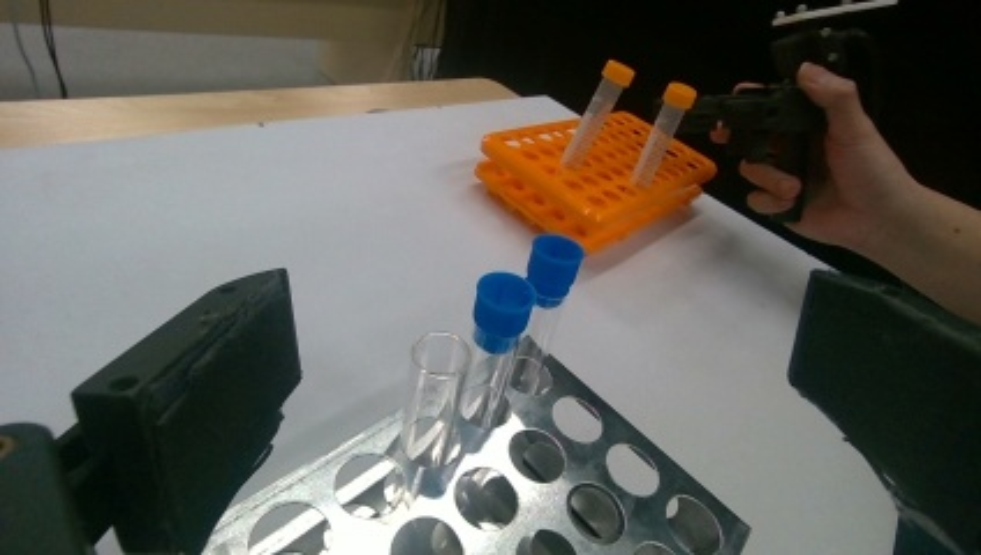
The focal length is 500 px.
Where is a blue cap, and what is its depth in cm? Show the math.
Position in the image: (556, 250)
Endpoints: (538, 304), (563, 237)
Apparent size = sqrt((563 - 538)^2 + (304 - 237)^2) = 72 px
Physical size: about 2.3 cm
Depth = focal length * physical size / apparent size = 500 * 2.3 / 72 = 16.0 cm
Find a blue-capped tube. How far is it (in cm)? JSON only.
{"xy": [505, 292], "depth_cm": 13.8}
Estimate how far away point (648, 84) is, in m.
1.17
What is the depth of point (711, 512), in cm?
16.1
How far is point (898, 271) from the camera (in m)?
0.40
